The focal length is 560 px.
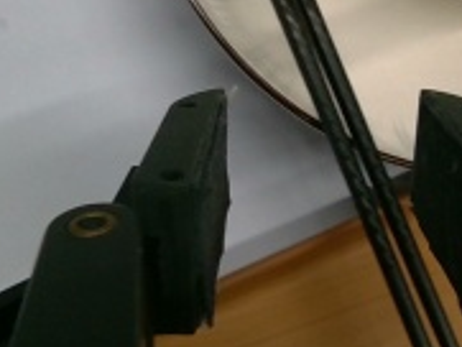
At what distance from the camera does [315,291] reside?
0.161 meters

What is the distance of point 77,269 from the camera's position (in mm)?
69

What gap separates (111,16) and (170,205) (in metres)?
0.110

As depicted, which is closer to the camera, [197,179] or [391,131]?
[197,179]

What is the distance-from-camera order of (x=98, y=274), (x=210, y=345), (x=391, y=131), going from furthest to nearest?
(x=391, y=131), (x=210, y=345), (x=98, y=274)

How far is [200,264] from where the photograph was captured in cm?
8.2

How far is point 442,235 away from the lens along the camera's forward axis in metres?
0.094

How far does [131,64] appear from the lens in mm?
169

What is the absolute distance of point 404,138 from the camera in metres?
0.173

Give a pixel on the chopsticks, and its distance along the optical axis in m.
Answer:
(320, 70), 0.142 m

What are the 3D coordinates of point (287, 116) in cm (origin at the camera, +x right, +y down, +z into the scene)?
(1.8, -1.9, 17.6)

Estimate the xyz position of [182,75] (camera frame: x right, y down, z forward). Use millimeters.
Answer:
(-15, -30, 172)

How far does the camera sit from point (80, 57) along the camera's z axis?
0.166 metres

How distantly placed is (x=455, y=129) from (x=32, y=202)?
0.367 ft

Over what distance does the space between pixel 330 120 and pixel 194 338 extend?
0.067 metres

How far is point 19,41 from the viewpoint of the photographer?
162 millimetres

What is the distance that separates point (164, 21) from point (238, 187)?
0.057 meters
